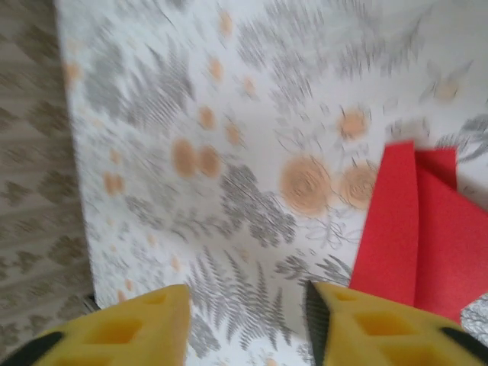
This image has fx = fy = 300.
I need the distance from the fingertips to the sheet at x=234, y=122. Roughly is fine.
approx. 18 cm
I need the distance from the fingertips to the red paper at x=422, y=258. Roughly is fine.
approx. 11 cm
